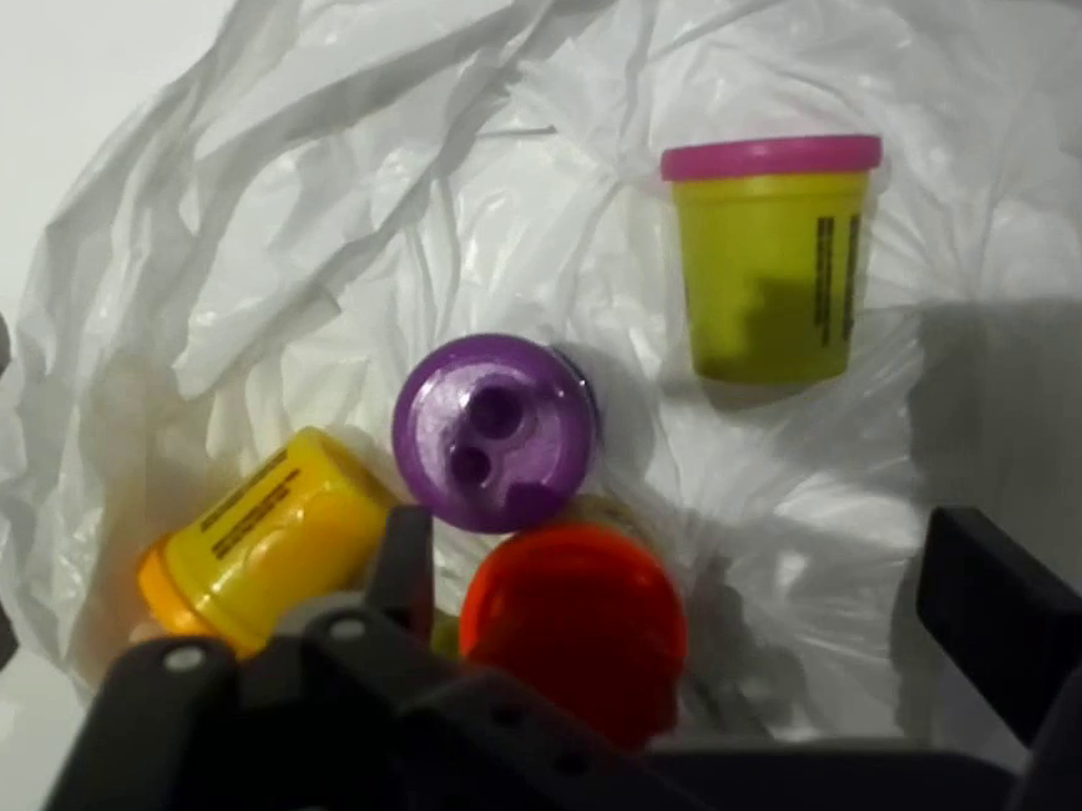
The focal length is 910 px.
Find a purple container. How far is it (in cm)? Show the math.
Location: (496, 421)
Edge pixels: (393, 433), (596, 433)
Size in the image = 596 - 393 = 203 px
Real size: about 4.5 cm
Distance from the camera = focal length * real size / size in the image = 910 * 4.5 / 203 = 20.2 cm
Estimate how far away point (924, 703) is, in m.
0.244
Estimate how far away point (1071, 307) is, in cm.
21.5
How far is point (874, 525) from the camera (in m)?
0.246
